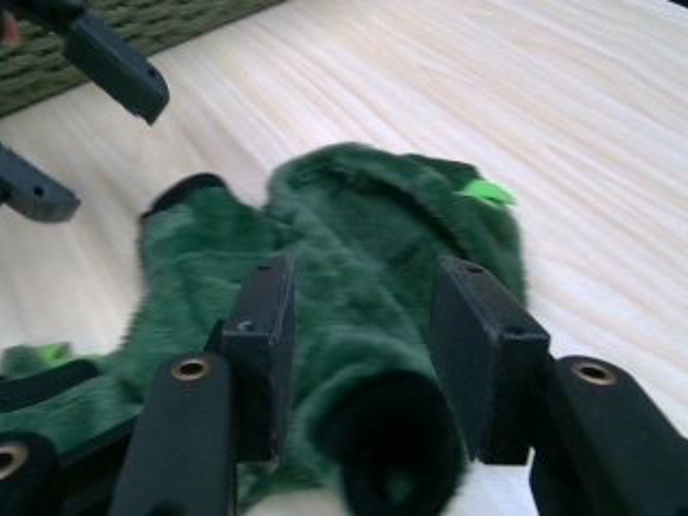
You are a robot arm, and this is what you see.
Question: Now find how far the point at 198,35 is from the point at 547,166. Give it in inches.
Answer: About 10.0 in.

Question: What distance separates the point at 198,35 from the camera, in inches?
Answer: About 13.1 in.

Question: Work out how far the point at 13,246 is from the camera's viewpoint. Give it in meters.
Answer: About 0.234 m.

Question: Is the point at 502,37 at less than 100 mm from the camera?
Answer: Nope.

